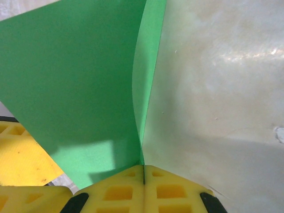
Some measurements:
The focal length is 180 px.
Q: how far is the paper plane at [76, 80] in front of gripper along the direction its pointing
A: 1.6 cm
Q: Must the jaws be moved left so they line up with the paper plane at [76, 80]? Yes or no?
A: yes
